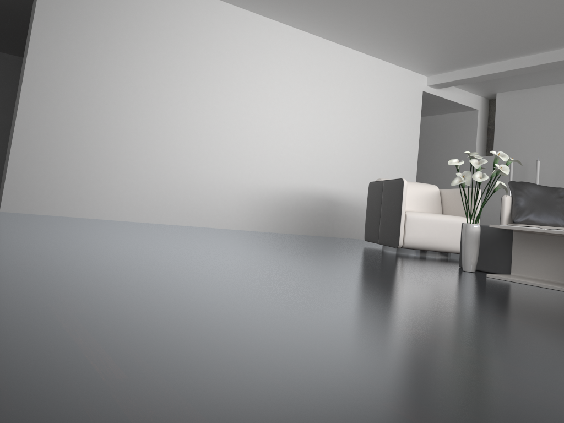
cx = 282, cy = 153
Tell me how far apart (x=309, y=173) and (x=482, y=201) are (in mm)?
3374

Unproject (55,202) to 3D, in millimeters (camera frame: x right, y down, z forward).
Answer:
(-2037, 442, 4368)

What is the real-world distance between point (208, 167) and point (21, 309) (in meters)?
4.22

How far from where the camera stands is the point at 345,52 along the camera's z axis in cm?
641

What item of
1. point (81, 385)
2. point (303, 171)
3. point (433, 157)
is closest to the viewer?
point (81, 385)

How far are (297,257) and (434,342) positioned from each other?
5.85 feet

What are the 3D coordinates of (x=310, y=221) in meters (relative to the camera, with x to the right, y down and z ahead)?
(0.35, 0.84, 5.98)

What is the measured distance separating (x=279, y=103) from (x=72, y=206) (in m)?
2.55

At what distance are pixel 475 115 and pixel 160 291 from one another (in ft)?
25.1

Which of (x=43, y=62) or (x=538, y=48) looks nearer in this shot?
(x=43, y=62)

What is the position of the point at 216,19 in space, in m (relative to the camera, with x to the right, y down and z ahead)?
(-0.72, -1.48, 5.35)

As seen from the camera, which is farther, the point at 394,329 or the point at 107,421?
the point at 394,329

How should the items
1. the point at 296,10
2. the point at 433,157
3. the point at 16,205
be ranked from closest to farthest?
the point at 16,205
the point at 296,10
the point at 433,157

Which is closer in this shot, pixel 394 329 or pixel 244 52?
pixel 394 329

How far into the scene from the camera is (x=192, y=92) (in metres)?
5.16

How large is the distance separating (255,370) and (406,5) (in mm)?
4823

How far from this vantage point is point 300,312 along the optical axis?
1.29m

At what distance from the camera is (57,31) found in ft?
14.5

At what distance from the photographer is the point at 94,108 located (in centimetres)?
459

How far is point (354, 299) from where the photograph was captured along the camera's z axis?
5.25ft

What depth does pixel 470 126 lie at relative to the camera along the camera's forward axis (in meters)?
8.12

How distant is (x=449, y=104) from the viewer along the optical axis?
7.92m

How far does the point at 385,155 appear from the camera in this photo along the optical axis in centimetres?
676
